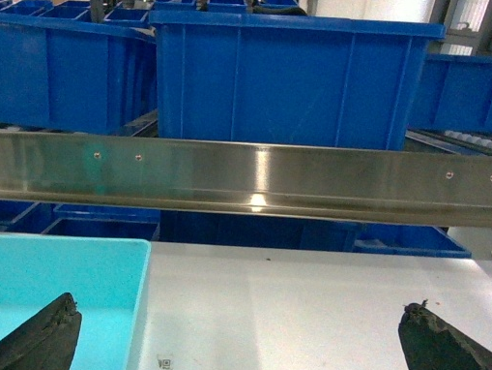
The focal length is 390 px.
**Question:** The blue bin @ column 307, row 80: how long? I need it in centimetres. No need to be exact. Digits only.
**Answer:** 32

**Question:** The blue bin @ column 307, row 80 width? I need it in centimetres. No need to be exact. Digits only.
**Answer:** 15

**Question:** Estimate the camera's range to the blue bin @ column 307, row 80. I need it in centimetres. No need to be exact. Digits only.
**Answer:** 48

